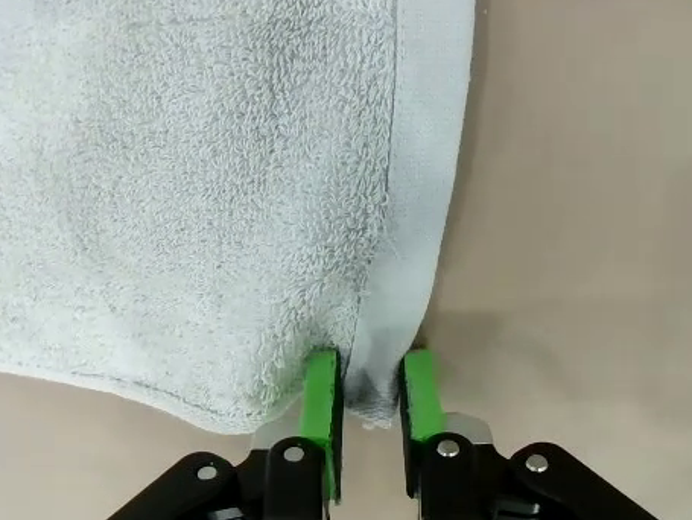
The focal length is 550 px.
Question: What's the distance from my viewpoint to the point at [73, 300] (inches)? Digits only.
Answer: 6.3

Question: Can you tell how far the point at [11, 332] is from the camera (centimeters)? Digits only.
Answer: 16.8

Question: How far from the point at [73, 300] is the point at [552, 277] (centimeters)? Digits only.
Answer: 14.3

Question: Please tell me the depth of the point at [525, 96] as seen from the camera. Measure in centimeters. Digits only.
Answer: 12.4

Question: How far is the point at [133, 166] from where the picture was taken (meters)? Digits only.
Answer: 0.140

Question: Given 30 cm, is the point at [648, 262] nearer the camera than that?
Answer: Yes.

